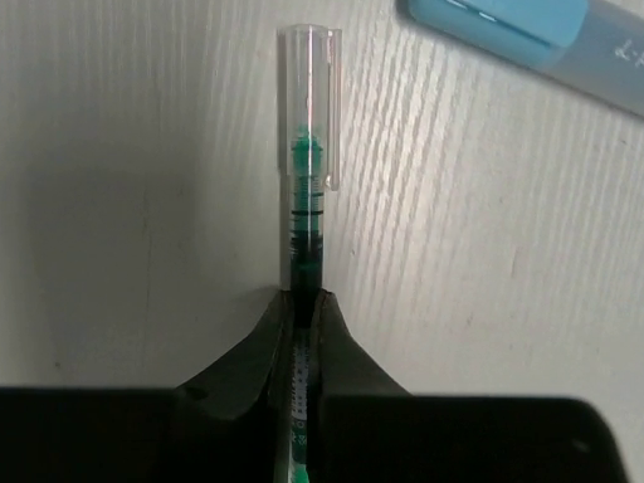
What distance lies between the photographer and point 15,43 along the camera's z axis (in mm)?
130

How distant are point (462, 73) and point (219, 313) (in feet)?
0.335

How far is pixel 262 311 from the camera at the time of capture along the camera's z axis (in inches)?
6.01

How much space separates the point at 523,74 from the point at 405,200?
5.2 cm

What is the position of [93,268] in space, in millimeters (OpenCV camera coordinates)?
(-67, 8, 144)

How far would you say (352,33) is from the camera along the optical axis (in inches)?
5.47

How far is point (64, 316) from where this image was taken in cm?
14.6

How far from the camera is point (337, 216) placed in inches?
5.88

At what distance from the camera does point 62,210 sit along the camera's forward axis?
0.458 feet

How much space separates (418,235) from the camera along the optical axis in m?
0.154

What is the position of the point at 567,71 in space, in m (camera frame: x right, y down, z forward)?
(0.070, -0.049, 0.140)

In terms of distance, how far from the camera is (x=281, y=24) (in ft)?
0.447

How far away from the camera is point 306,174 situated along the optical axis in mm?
142

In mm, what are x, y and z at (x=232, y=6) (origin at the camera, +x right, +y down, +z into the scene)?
(-24, -64, 134)

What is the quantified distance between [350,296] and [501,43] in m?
0.085

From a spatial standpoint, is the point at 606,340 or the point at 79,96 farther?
the point at 606,340

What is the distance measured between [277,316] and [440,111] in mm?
78

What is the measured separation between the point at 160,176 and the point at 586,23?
4.93 inches

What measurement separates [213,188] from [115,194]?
0.028m

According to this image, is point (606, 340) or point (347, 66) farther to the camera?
point (606, 340)

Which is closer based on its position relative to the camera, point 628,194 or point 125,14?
point 125,14
